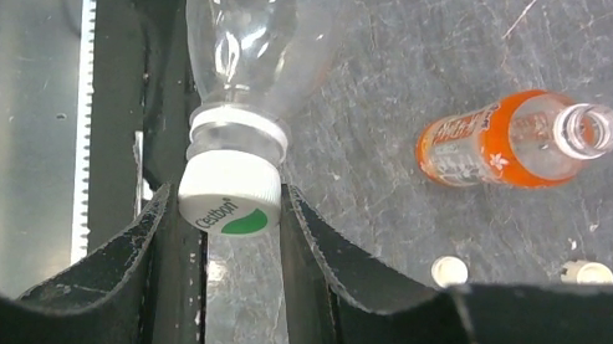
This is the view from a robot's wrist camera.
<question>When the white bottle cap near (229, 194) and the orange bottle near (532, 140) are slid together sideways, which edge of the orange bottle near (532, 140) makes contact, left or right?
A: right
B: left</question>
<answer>B</answer>
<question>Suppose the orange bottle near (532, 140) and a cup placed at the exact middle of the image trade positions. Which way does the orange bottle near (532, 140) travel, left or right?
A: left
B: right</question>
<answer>A</answer>
